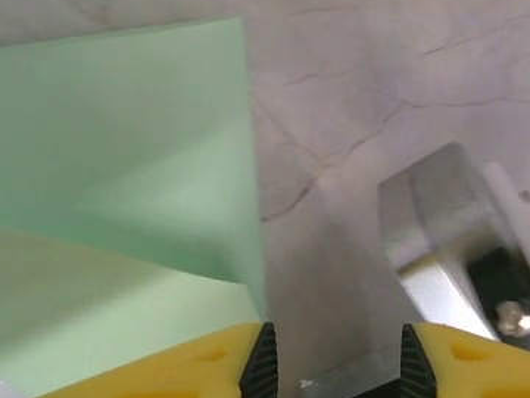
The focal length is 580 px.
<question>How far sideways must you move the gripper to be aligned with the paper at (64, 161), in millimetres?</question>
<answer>55 to the left</answer>
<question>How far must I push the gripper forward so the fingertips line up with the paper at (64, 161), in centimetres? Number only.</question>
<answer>3</answer>
